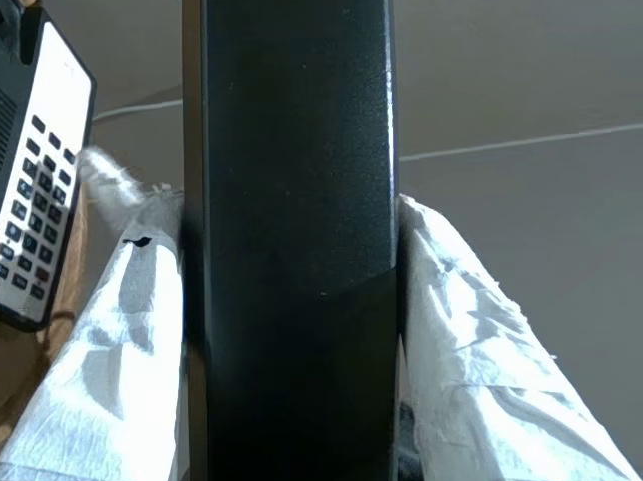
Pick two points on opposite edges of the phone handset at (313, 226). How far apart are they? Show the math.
Real span ≈ 3.7 cm
Edge pixels: (185, 229), (395, 225)
Apparent span = √((395 - 185)² + (229 - 225)²) = 210 px
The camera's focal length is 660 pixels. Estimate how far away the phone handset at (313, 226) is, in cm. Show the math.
Depth = focal length · real span / apparent span = 660 · 3.7 / 210 = 11.6 cm
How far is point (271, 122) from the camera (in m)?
0.115
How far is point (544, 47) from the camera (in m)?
0.842
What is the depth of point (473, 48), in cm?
84.5
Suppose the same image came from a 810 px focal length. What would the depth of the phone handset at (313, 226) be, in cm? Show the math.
Depth = focal length · real span / apparent span = 810 · 3.7 / 210 = 14.3 cm
